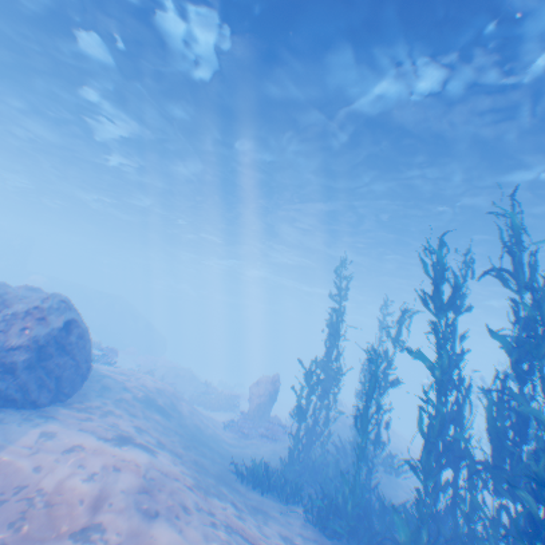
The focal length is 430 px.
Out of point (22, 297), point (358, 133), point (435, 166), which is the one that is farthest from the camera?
point (435, 166)

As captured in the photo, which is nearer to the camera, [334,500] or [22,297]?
[334,500]

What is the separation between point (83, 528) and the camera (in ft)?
22.9

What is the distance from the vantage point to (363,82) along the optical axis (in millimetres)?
13626

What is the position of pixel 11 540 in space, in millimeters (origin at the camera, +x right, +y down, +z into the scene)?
(-3726, 3730, 6729)

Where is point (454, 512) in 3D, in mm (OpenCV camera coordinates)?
(3901, 4999, 10084)

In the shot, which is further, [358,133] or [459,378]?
[358,133]

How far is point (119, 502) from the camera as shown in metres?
7.48

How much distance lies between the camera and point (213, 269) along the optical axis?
180 feet

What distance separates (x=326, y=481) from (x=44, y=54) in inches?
743

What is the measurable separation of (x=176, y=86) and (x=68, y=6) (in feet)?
15.1

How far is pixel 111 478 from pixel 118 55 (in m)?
14.3

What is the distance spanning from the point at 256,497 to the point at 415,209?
1608 cm

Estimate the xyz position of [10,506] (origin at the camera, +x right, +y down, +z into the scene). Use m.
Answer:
(-4.07, 3.54, 7.23)

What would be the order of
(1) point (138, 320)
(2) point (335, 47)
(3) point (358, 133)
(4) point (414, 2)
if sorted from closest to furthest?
(4) point (414, 2)
(2) point (335, 47)
(3) point (358, 133)
(1) point (138, 320)

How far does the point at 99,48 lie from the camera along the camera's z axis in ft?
50.0

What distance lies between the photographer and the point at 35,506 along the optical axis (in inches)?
286

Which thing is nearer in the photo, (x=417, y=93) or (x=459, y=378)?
(x=459, y=378)

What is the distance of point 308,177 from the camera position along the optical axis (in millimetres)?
21825

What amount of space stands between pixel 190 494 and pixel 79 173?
2771 cm

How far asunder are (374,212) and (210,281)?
44.0 metres

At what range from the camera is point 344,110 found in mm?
15405

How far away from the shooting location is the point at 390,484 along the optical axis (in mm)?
15776
